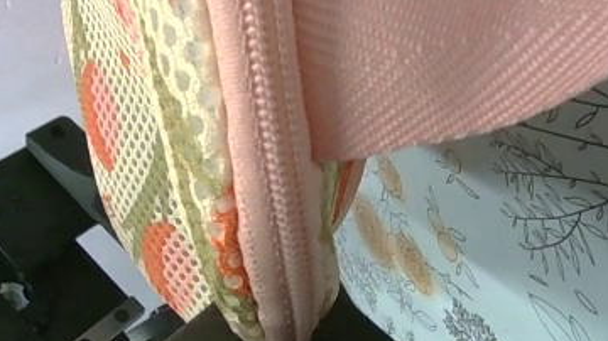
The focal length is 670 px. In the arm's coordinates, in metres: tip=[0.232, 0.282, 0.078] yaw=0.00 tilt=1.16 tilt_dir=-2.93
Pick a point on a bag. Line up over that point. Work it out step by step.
Bag: at (242, 53)
Where the gripper would land: (528, 164)
Offset right in the picture ≈ 0.002 m
Offset up in the picture ≈ 0.078 m
Picture right, in the arm's axes = (cos(yaw), sin(yaw)) = (cos(0.00), sin(0.00)) = (1.000, 0.000)
Picture up, in the arm's axes = (-sin(yaw), cos(yaw)) = (0.000, 1.000)
Move = offset right × picture right + offset up × picture up = 0.002 × (1.000, 0.000) + 0.078 × (0.000, 1.000) = (0.002, 0.078) m
Goal = tip + move = (0.232, 0.282) + (0.002, 0.078) = (0.234, 0.360) m
Distance to move = √(0.002² + 0.078²) = 0.078 m
Lined up before the move (within 0.02 m)? 0.078 ≥ 0.02, so no
